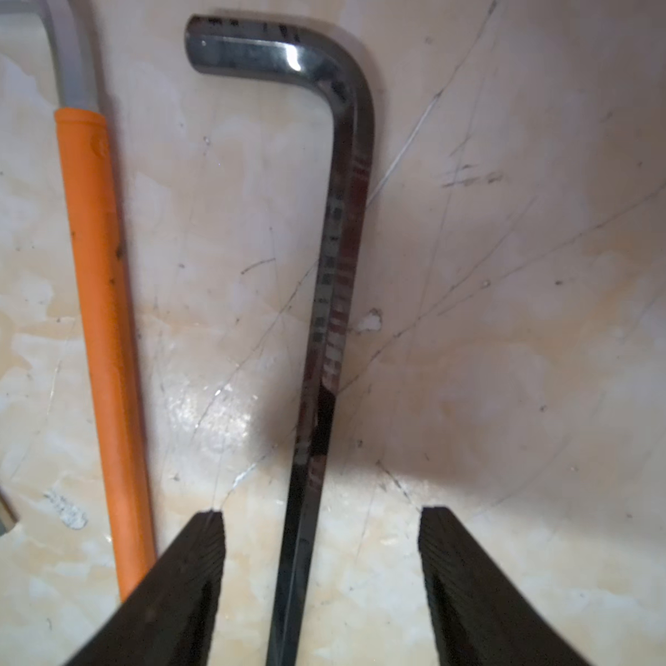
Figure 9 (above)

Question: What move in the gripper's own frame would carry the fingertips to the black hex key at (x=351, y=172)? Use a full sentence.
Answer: The end effector reaches the black hex key at (x=351, y=172) with its fingertips after moving 0.8 cm to the right, 7.9 cm up and 3.8 cm forward.

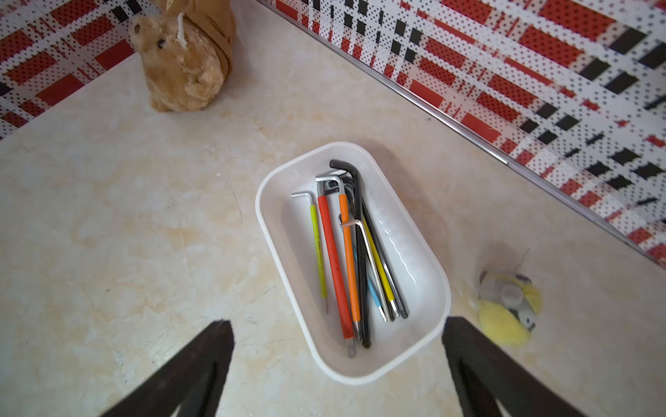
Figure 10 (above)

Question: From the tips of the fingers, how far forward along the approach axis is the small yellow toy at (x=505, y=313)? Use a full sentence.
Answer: The along-axis distance from the fingertips to the small yellow toy at (x=505, y=313) works out to 12.9 cm.

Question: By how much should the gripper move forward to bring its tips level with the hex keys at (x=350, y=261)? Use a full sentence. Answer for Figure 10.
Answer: Looking down the gripper's axis, the fingertips are behind the hex keys at (x=350, y=261) by 18.9 cm.

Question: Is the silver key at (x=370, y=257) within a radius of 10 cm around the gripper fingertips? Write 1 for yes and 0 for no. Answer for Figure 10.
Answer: 0

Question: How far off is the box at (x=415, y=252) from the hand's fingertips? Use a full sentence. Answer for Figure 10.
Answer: From the end effector fingertips to the box at (x=415, y=252) it is 24.6 cm.

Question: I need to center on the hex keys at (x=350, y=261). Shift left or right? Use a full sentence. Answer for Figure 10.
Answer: Horizontally, the hex keys at (x=350, y=261) is offset from the gripper to the right.

